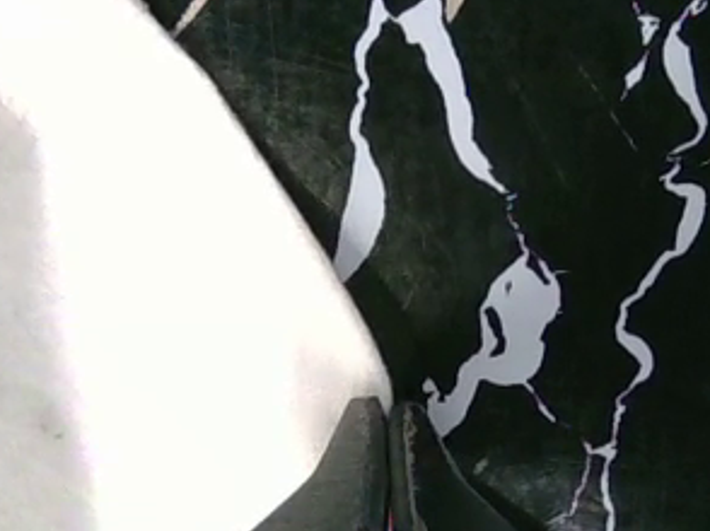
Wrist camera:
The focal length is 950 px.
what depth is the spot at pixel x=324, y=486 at about 10.7 cm
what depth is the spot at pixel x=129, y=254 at about 15.2 cm
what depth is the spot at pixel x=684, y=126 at about 12.8 cm
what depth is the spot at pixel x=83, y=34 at about 14.6 cm
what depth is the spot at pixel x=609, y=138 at about 13.1 cm
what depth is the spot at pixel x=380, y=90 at about 13.9 cm
